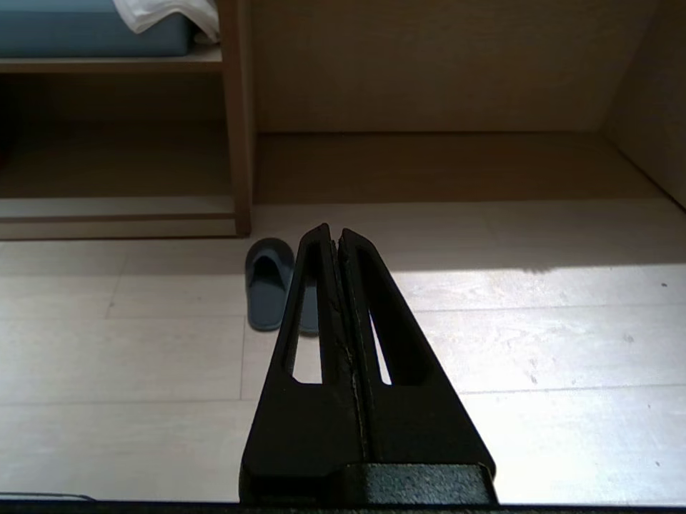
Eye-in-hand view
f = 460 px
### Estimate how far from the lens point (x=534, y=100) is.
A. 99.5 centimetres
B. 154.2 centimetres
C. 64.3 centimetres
B.

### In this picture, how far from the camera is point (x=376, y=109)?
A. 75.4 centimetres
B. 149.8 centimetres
B.

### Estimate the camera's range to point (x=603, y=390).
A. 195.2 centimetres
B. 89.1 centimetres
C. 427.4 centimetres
B.

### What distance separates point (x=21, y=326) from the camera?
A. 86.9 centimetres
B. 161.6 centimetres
A.

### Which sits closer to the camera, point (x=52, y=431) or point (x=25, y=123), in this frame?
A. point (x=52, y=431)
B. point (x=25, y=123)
A.

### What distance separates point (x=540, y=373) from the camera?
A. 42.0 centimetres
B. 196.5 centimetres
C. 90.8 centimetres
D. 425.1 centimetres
C.

